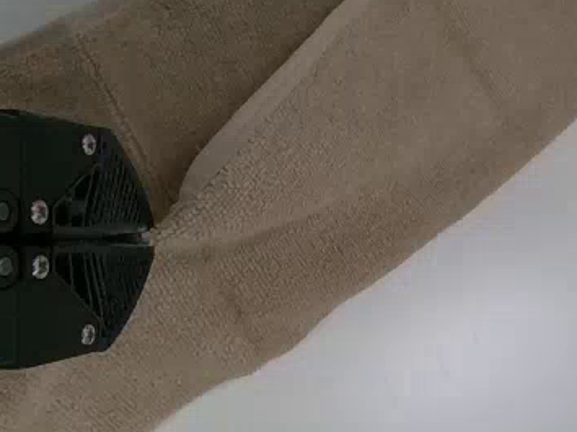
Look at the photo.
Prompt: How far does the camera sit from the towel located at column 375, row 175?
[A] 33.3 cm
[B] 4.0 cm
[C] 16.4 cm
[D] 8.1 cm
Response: A

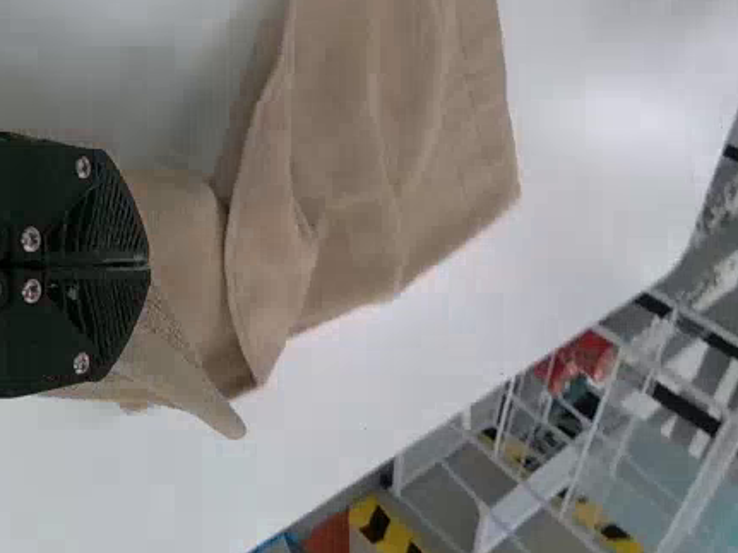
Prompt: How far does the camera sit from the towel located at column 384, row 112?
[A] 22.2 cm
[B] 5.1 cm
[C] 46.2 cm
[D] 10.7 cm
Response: C

